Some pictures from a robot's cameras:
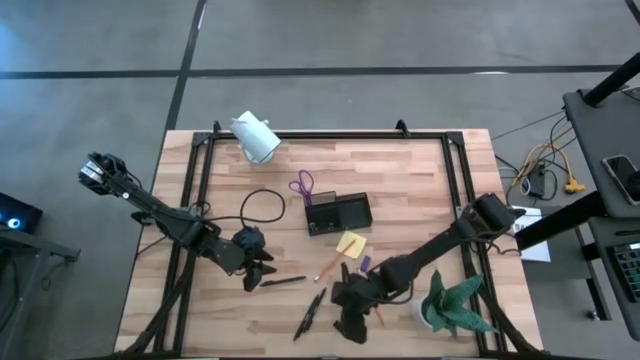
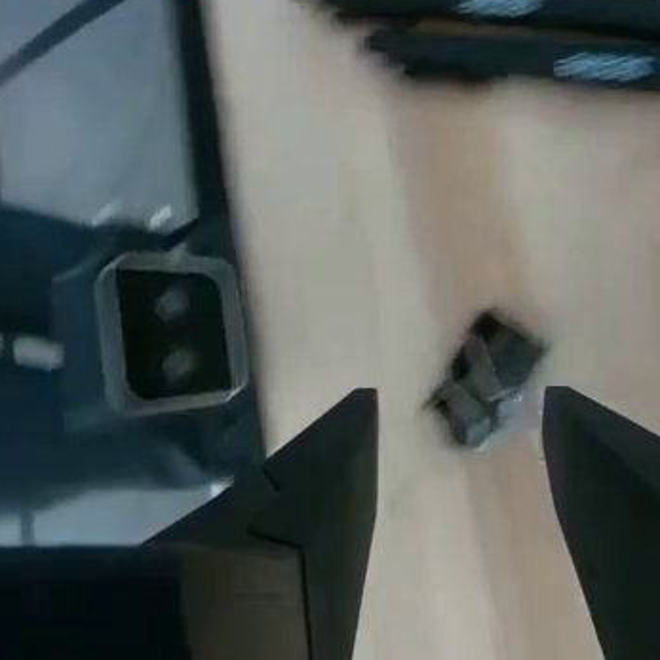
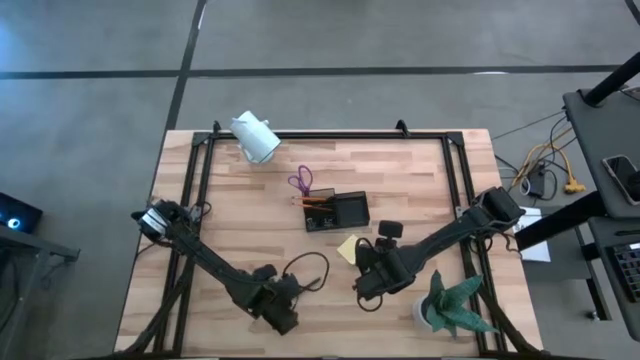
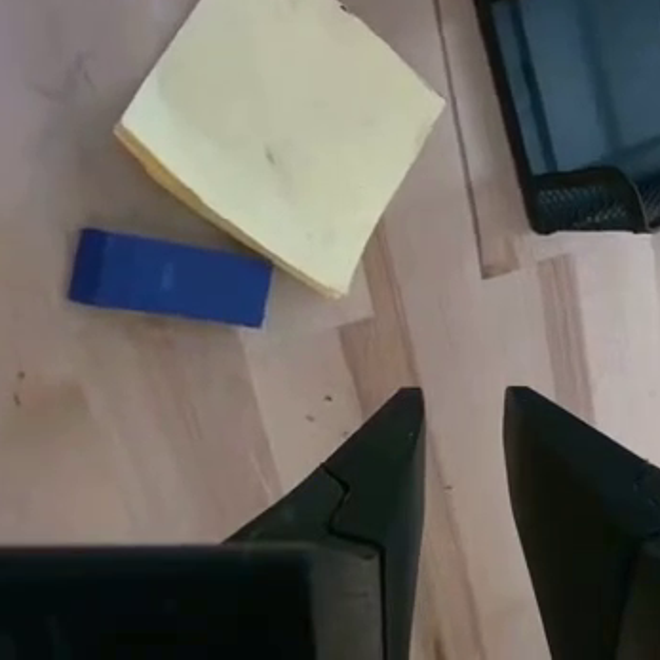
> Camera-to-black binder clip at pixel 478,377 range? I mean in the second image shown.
157 mm
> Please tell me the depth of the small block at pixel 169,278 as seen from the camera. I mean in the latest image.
165 mm
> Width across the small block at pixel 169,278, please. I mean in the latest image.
19 mm
